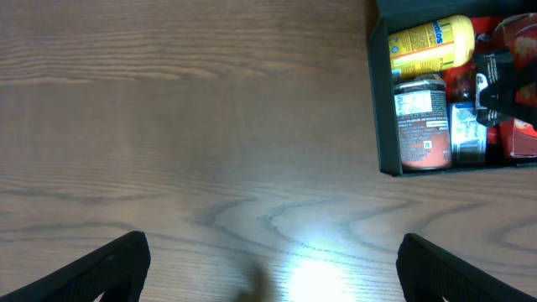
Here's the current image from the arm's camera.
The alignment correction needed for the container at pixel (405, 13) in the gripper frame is 150 millimeters right and 77 millimeters up.
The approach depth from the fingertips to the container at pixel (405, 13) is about 263 millimeters.
